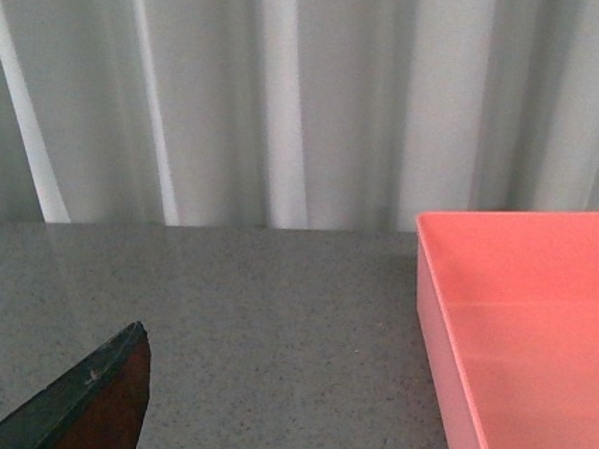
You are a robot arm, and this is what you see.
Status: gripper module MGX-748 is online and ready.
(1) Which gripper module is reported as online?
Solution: The module reported as online is MGX-748.
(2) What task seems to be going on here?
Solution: Unclear; nothing is being handled
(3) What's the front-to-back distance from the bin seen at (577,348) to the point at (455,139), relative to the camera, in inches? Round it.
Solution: 5
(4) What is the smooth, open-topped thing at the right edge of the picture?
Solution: A pinkish-red plastic bin
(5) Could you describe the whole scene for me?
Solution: A speckled grey surface stretches back to a pale, pleated curtain. An open coral-pink bin sits on the right, partly out of frame, and a dark, worn-looking finger pokes in at the lower left. The rest of the surface is bare.
